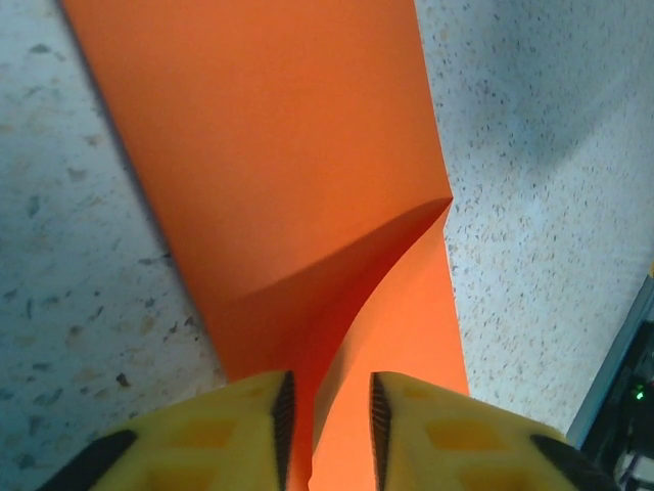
After a 2 cm push forward along its pointing axis, is the end effector still shy of the thin bright orange paper sheet near x=276, y=123?
Answer: yes
How much should the claw move across and up or down to aim at the thin bright orange paper sheet near x=276, y=123?
Answer: left 1.5 cm / up 5.5 cm
